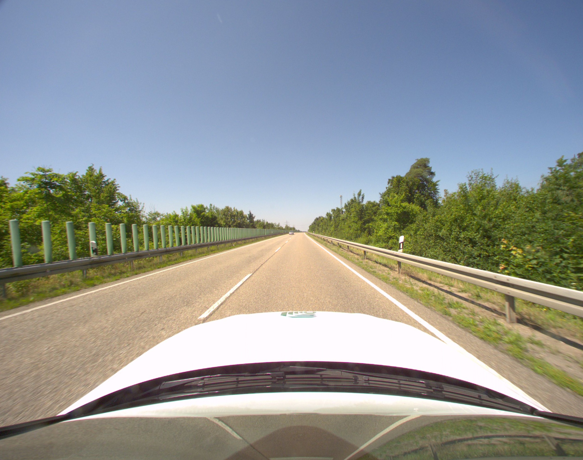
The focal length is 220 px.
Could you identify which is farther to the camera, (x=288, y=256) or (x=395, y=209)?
(x=395, y=209)

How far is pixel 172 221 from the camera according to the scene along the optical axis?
24.8m

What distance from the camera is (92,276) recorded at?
7517 millimetres

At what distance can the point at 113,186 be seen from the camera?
21483 millimetres

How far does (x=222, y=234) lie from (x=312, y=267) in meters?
13.6

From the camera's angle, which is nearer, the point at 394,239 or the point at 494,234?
the point at 494,234

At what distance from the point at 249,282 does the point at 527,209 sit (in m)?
11.4

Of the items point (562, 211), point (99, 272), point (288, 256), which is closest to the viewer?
point (562, 211)

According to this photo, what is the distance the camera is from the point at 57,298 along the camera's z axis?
5.22m

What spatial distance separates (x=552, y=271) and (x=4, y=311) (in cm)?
1284

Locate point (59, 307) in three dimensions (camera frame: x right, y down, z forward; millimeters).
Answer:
(-4899, 1620, 4528)

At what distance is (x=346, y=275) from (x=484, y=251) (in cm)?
515

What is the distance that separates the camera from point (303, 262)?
10459mm

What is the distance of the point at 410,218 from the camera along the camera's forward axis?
16729 millimetres

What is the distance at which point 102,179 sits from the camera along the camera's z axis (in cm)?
2064

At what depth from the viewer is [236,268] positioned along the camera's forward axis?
886cm

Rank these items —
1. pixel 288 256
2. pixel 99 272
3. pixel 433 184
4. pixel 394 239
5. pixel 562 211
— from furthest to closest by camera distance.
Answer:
pixel 433 184
pixel 394 239
pixel 288 256
pixel 99 272
pixel 562 211

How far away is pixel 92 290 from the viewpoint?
5908mm

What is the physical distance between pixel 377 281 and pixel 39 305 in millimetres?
8160

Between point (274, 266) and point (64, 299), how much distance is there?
20.4 ft

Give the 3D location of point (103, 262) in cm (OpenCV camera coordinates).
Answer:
(-676, 119, 769)

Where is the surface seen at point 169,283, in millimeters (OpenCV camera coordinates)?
(-3768, 1620, 6490)

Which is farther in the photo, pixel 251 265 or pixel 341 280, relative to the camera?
pixel 251 265
